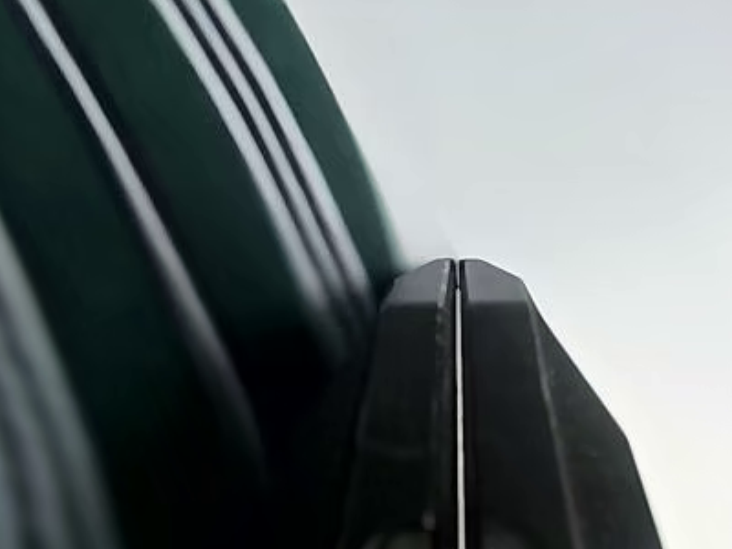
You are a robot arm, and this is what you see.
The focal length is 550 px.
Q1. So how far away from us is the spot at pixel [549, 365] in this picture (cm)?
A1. Approximately 6 centimetres

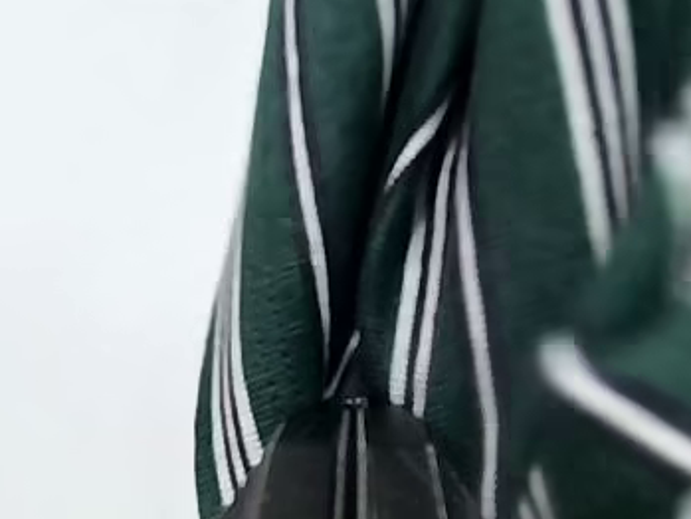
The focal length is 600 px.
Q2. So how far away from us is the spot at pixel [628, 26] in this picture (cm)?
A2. Approximately 9 centimetres

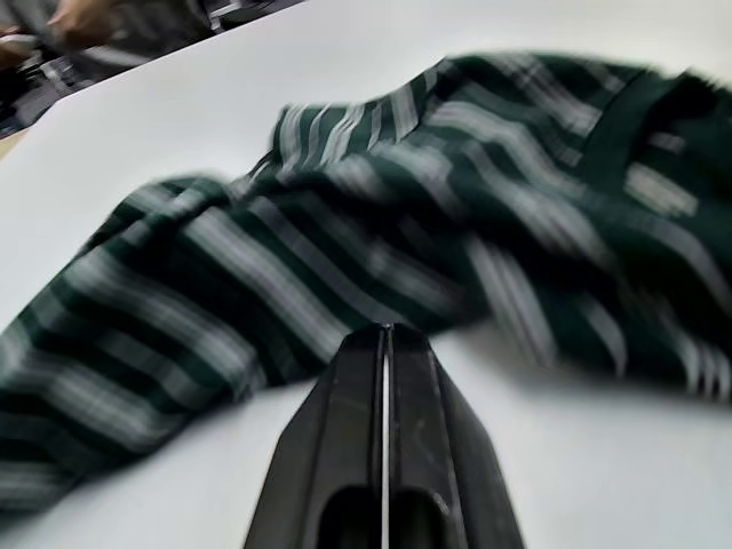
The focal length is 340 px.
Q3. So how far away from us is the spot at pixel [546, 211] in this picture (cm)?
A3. Approximately 11 centimetres

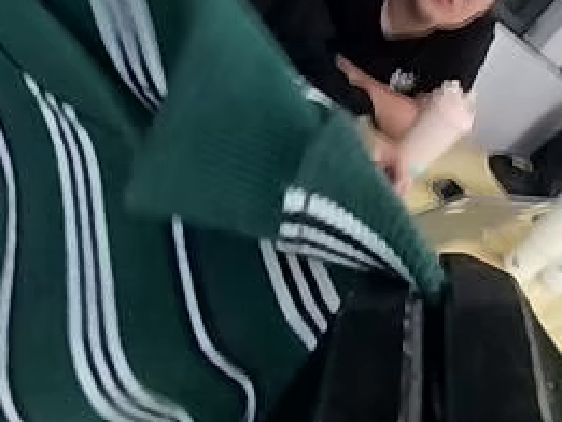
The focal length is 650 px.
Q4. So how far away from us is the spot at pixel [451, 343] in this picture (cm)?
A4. Approximately 7 centimetres

